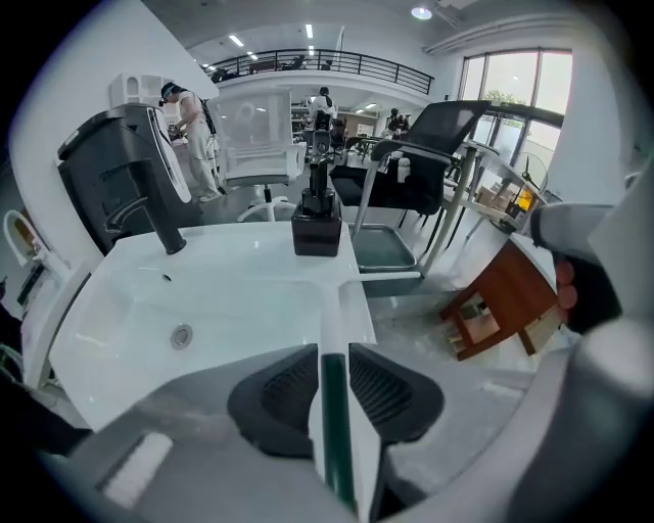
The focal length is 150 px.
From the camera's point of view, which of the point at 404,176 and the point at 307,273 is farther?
the point at 404,176

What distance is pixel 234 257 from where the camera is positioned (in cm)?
22.2

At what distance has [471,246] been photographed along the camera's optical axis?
1.195m

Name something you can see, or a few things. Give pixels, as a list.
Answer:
- squeegee [332, 419]

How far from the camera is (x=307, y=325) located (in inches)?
6.56

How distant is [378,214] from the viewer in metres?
1.371

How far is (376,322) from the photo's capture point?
34.15 inches

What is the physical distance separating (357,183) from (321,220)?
569 mm

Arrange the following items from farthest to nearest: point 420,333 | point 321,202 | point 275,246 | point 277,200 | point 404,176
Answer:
point 277,200 → point 420,333 → point 404,176 → point 275,246 → point 321,202

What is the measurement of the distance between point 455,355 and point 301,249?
1.133 metres

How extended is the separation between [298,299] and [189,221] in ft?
4.268

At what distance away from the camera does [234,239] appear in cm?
24.9

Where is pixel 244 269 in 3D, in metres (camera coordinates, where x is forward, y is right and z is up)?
(0.210, -0.127, -0.006)

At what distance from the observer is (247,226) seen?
0.891 ft

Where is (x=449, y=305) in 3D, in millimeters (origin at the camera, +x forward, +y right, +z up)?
(865, 791, -274)

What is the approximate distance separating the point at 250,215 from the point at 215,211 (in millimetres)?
478

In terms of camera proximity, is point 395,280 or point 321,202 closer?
point 321,202

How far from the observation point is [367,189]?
50.8 cm
